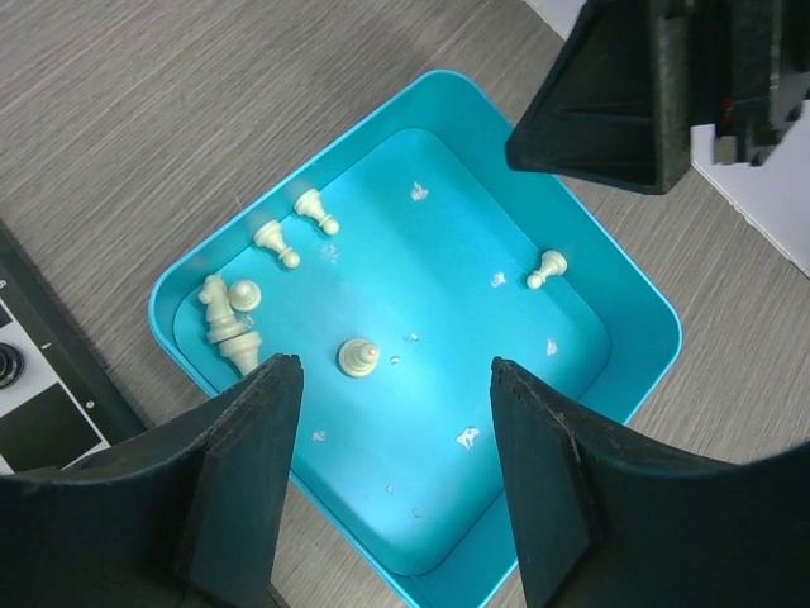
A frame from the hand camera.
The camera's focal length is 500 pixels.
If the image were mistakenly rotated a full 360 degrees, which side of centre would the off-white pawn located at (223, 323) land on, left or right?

Left

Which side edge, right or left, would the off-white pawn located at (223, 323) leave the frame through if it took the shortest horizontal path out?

Left

